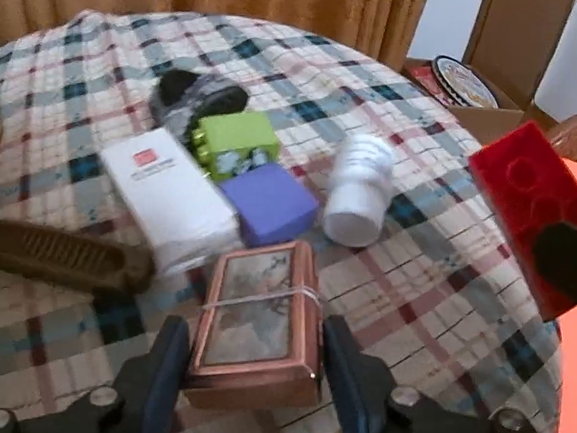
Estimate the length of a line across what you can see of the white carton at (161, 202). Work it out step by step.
True size: about 4.0 cm
Opposite edges: (133, 216), (208, 180)
Size in pixels = sqrt((208 - 133)^2 + (216 - 180)^2) = 83 px
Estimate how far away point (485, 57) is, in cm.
111.7
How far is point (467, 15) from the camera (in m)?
0.959
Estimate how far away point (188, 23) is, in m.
0.350
